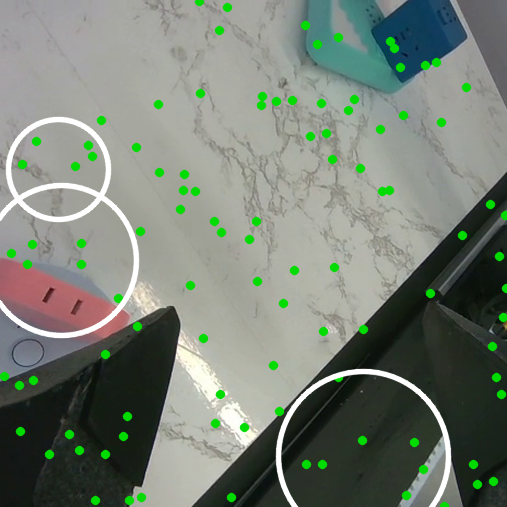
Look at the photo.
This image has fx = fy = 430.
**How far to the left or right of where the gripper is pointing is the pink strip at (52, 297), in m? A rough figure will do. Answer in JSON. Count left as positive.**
{"left_m": 0.11}

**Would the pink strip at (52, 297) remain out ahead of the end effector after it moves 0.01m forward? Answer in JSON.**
{"answer": true}

